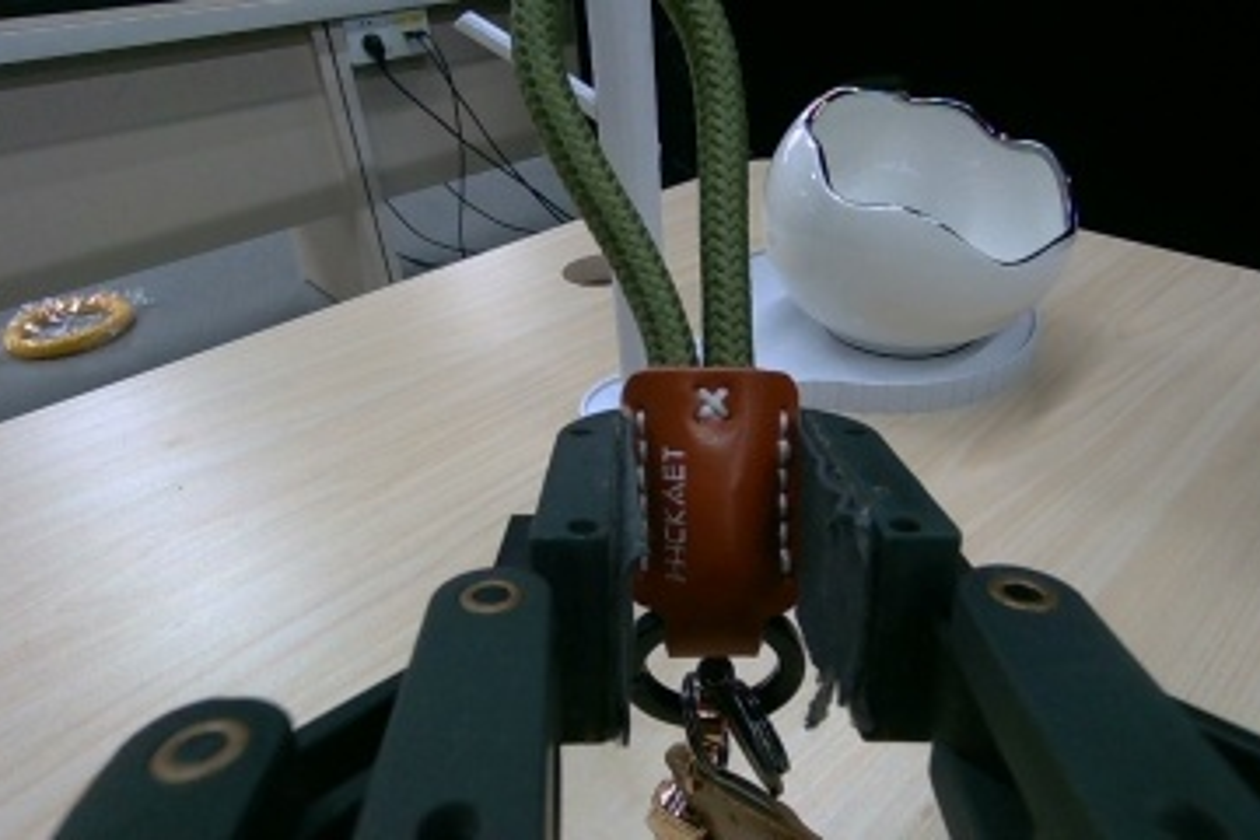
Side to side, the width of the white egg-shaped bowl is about 5 in.
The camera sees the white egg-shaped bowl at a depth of 11 in.
